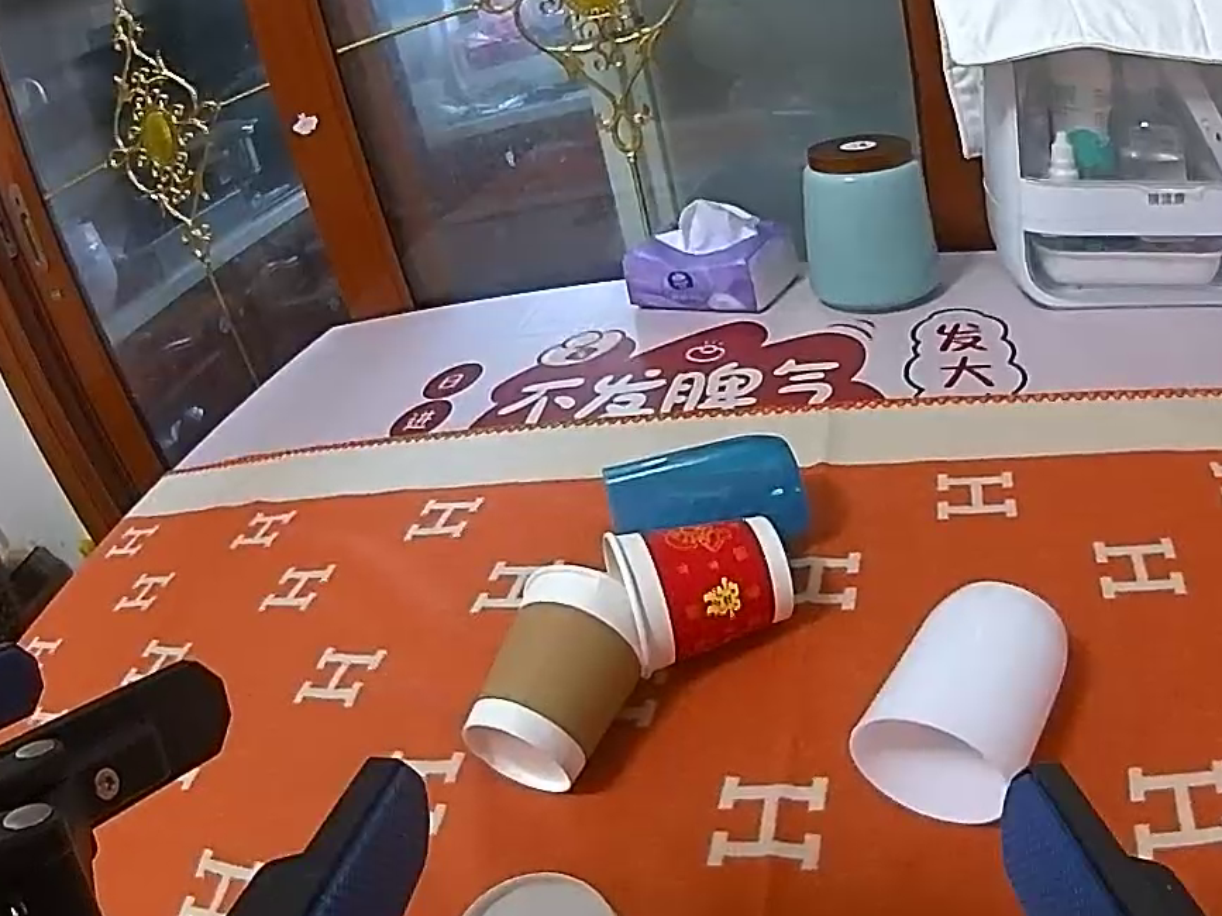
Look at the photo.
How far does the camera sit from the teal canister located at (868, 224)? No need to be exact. 0.67 m
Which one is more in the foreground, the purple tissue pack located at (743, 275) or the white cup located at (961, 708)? the white cup
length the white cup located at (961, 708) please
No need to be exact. 0.10 m
